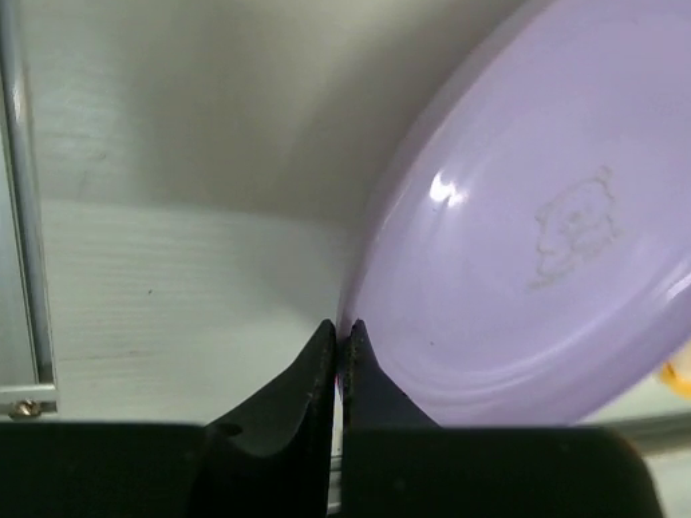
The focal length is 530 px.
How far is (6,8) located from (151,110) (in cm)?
3.4

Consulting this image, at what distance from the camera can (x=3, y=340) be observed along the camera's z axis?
0.174 meters

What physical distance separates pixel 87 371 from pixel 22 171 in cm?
7.6

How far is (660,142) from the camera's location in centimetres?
17.3

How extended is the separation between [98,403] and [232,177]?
0.346ft

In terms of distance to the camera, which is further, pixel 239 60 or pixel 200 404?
pixel 200 404

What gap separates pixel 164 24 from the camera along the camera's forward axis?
122 millimetres

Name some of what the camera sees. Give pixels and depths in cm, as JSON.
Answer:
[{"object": "plate", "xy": [577, 213], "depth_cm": 17.9}]

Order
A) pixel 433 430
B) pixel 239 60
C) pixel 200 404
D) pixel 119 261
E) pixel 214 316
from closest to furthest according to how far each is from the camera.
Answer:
pixel 433 430, pixel 239 60, pixel 119 261, pixel 214 316, pixel 200 404

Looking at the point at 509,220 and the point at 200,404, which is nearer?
the point at 509,220

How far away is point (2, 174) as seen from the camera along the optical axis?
139 millimetres

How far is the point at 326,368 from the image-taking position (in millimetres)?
107

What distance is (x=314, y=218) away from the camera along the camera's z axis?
0.167 metres

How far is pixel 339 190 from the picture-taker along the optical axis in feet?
0.533

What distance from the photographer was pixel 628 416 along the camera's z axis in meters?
0.340

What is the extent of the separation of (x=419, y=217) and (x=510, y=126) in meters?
0.037

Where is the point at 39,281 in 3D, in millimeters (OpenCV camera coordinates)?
(-93, 7, 161)

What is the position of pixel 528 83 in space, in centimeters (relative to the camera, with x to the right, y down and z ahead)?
(5.0, -4.8, 14.4)
